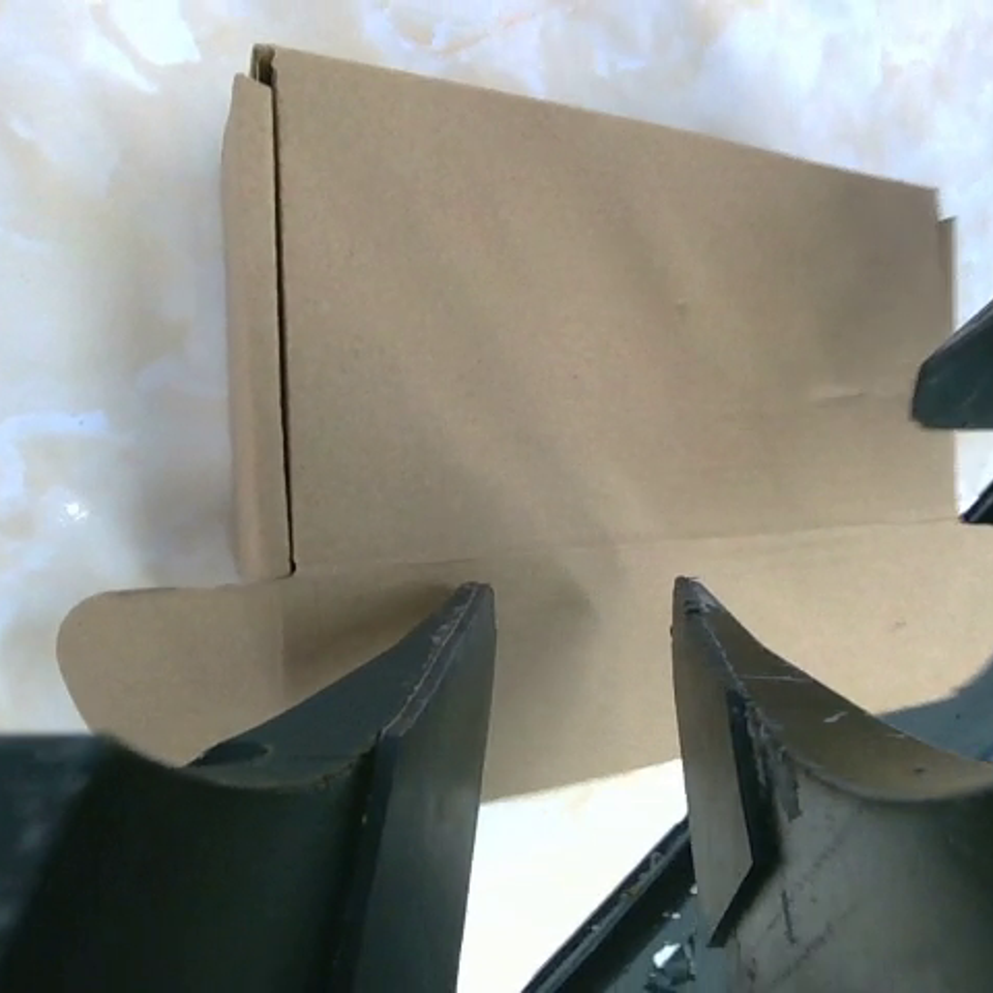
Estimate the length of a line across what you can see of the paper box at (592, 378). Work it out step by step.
Real size ≈ 14.7 cm
Edges: (507, 793), (645, 125)
Size in pixels = √((645 - 507)² + (793 - 125)²) = 682 px
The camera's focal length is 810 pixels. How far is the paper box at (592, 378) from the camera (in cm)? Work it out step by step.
Distance = focal length × real size / size in pixels = 810 × 14.7 / 682 = 17.5 cm
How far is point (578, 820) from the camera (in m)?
0.23
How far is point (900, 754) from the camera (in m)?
0.07
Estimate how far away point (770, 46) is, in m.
0.26
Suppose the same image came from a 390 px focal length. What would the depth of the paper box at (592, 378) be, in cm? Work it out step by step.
Distance = focal length × real size / size in pixels = 390 × 14.7 / 682 = 8.4 cm
